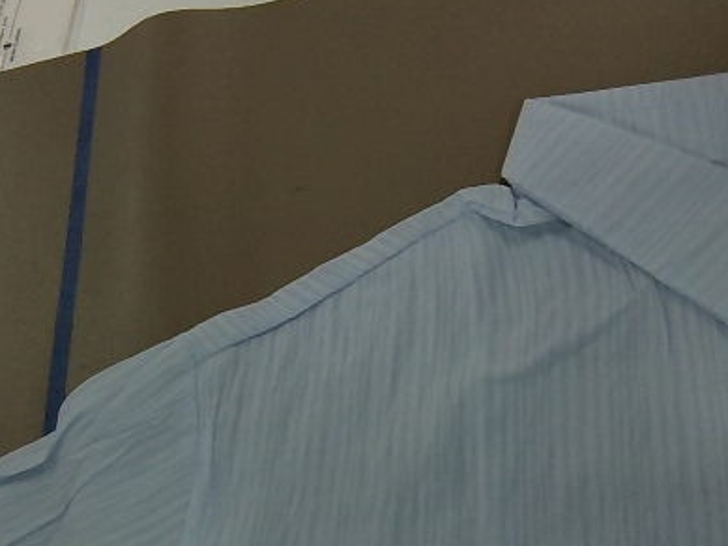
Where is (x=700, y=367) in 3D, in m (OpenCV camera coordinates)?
(0.119, 0.034, 0.318)

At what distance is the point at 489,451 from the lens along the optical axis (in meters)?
0.324

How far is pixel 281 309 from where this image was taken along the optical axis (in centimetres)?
37.1

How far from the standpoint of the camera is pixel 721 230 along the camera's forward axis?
0.335 metres

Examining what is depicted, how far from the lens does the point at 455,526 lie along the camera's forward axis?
1.035 ft

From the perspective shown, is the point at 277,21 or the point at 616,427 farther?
the point at 277,21

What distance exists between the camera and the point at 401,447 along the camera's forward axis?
332 millimetres

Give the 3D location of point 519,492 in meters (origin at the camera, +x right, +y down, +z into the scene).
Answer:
(0.055, 0.079, 0.315)

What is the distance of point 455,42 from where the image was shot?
407 millimetres

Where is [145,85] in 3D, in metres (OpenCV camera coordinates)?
(-0.115, -0.099, 0.448)

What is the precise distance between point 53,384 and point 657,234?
10.50 inches

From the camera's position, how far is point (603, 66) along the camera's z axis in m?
0.381

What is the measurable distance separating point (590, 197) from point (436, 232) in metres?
0.062

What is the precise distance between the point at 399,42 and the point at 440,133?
2.26 inches

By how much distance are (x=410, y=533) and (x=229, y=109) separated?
0.224 meters

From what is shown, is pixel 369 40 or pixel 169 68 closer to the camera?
pixel 369 40

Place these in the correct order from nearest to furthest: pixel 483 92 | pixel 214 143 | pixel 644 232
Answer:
pixel 644 232, pixel 483 92, pixel 214 143

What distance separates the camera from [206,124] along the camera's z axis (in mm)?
427

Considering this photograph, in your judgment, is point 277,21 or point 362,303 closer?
point 362,303

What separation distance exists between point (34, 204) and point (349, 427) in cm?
21.3

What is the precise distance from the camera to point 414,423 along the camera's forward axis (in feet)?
1.099

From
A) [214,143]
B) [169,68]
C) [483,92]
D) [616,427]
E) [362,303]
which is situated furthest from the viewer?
[169,68]

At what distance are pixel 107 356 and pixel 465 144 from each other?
18.6 centimetres
